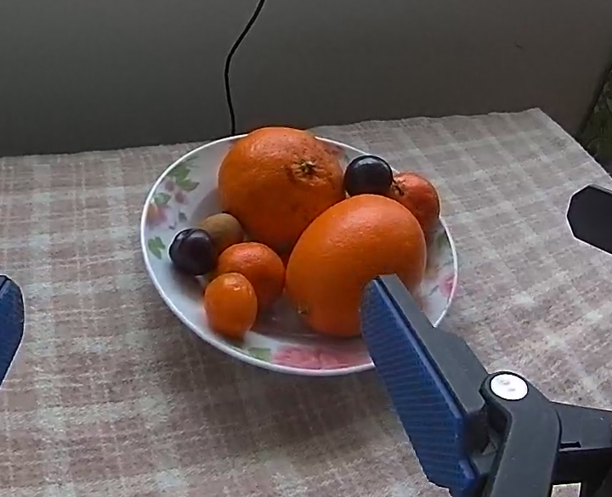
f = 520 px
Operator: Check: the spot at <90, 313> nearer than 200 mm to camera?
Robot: No
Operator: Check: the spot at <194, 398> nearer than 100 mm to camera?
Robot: No
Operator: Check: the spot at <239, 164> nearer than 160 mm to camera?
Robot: No
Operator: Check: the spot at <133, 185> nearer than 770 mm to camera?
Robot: Yes
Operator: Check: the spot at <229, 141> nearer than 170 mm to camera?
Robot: No
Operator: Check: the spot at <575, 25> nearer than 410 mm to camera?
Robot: No
